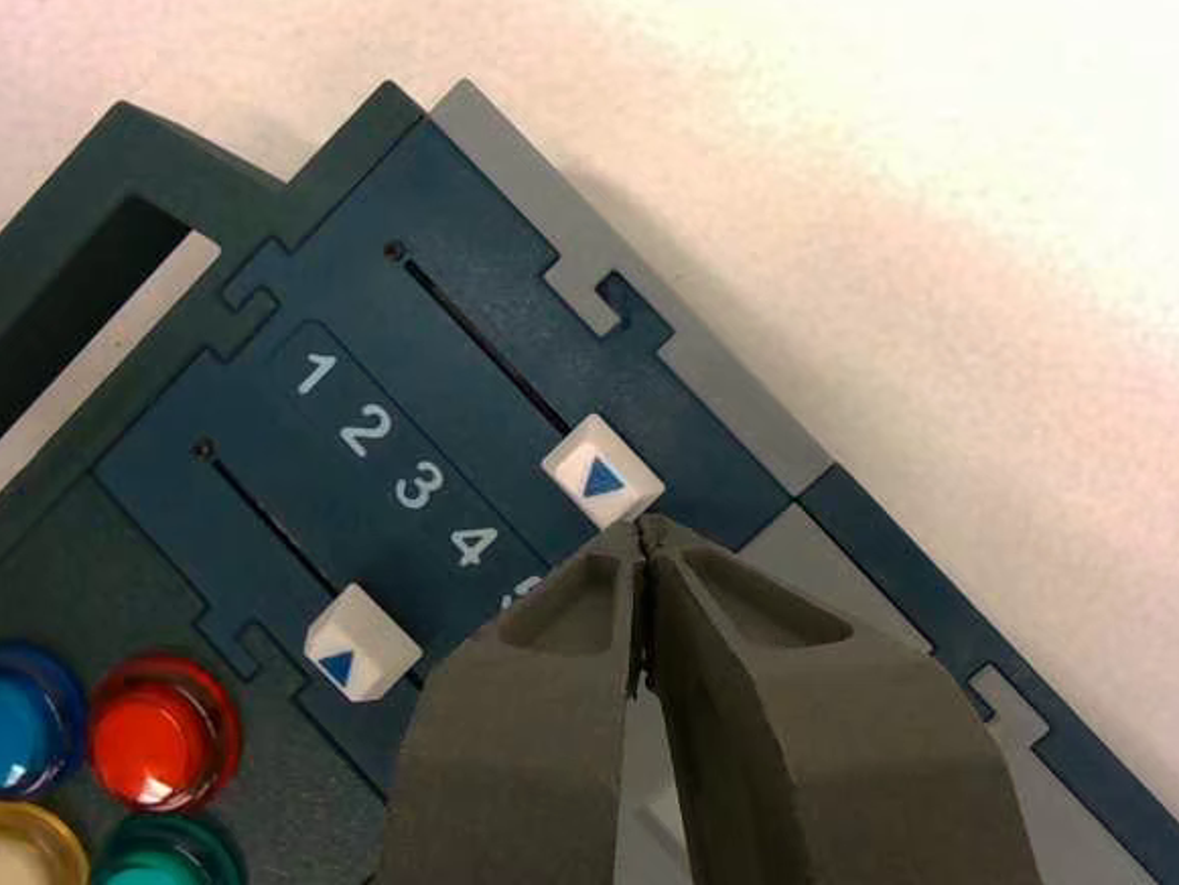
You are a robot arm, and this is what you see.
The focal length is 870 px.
Q1. With the photo rotated by one half turn, is the top slider to the right or left of the twin white knob?
A1. left

Q2. Which way would a fan aimed from the top slider at the twin white knob push the air, right or left as seen by the camera?
A2. left

